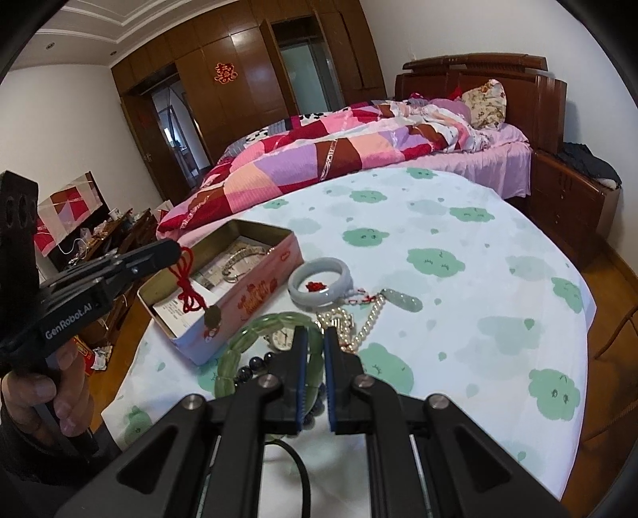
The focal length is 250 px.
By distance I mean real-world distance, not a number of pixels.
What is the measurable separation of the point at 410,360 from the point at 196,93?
3.596 meters

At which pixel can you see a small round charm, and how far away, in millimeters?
(212, 317), 232 millimeters

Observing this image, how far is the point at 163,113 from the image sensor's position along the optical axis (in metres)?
3.022

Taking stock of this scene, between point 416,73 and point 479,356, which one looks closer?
point 479,356

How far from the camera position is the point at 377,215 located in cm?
36.3

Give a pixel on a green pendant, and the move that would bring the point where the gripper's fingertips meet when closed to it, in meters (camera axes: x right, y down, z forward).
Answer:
[403,301], offset (0.092, -0.007, 0.104)

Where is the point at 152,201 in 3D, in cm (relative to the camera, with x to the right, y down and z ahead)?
(-214.6, -95.1, 270.6)

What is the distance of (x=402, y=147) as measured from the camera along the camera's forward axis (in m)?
0.935

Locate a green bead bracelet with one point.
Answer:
(252, 336)

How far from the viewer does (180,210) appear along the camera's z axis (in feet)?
3.135

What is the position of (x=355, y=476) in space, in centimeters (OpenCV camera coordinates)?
(3.0, 14.0, 12.1)

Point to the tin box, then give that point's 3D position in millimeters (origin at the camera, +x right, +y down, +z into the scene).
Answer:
(255, 297), at (-64, 29, 276)

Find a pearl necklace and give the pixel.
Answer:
[369, 319]

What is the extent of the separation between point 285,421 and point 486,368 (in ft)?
0.574

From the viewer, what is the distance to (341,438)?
14.9cm

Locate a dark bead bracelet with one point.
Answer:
[246, 372]

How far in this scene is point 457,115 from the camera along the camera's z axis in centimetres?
95.0

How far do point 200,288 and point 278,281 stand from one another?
0.417ft

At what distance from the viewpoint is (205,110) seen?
2502mm

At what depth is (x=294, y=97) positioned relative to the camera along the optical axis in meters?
2.474

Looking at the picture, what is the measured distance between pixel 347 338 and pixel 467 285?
14.0 centimetres

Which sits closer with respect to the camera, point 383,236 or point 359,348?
point 359,348
